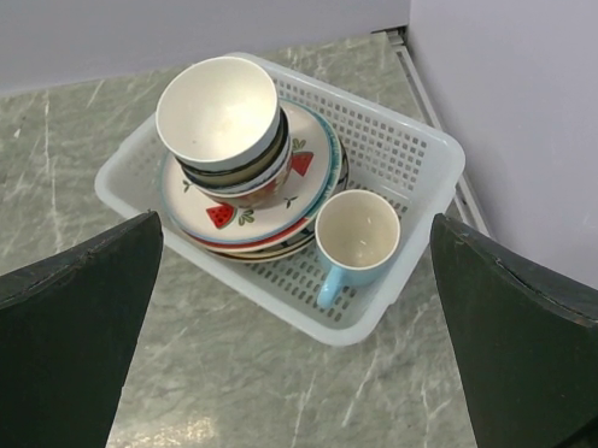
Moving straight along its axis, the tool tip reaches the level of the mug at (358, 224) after 18.7 cm.
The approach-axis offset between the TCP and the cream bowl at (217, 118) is 24.6 cm.
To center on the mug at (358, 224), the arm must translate right.
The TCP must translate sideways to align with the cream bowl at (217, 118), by 8.6 cm left.
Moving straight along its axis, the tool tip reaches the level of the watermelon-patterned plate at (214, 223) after 20.6 cm.
